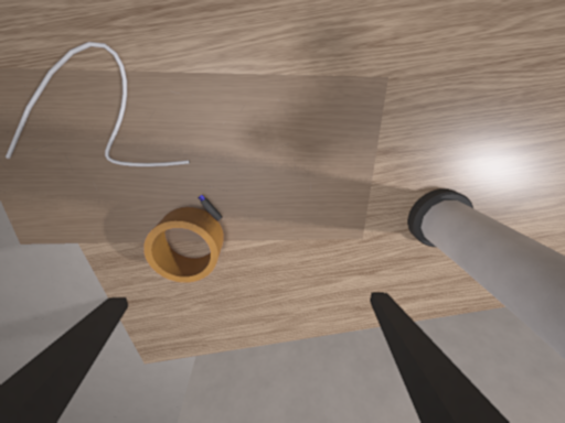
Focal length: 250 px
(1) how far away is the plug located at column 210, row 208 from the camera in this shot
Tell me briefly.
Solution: It's 13.8 inches away.
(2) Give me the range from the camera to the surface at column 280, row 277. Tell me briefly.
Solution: Around 16.3 inches.
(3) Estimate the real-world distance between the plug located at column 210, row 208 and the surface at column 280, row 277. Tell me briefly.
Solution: Looks like 6.4 inches.
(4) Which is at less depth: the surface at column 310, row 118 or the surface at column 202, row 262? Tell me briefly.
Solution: The surface at column 310, row 118 is nearer.
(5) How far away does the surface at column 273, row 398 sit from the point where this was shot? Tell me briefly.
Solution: That's 23.3 inches.
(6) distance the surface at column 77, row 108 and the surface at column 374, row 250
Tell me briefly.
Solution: approx 17.6 inches
